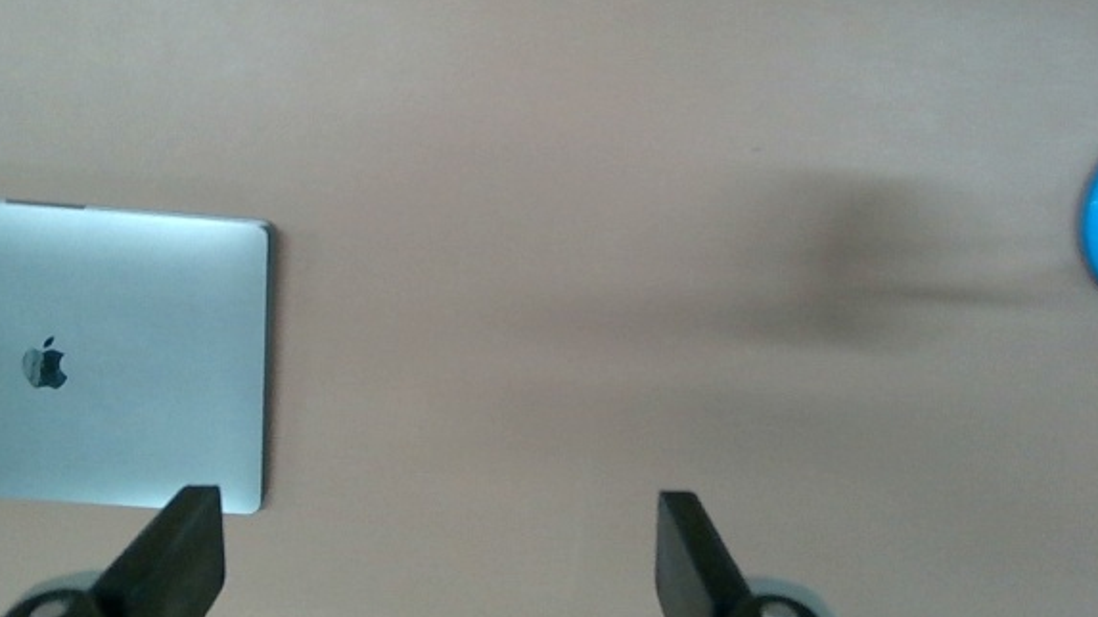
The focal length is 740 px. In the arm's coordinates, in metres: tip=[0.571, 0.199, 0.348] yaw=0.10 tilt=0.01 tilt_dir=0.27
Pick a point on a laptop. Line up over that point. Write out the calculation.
Laptop: pixel (75, 349)
Spot straight below the gripper: (469, 264)
Offset right in the picture ~ -0.273 m
Offset up in the picture ~ -0.055 m
Picture right, in the arm's axes = (cos(yaw), sin(yaw)) = (cos(0.10), sin(0.10)) = (0.995, 0.100)
Picture up, in the arm's axes = (-sin(yaw), cos(yaw)) = (-0.100, 0.995)
Move = offset right * picture right + offset up * picture up = -0.273 * (0.995, 0.100) + (-0.055) * (-0.100, 0.995) = (-0.266, -0.082) m
New position = tip + move = (0.571, 0.199) + (-0.266, -0.082) = (0.305, 0.117) m
Length of the move = sqrt((-0.266)**2 + (-0.082)**2) = 0.278 m
Lined up before the move (within 0.02 m)? 0.278 >= 0.02, so no
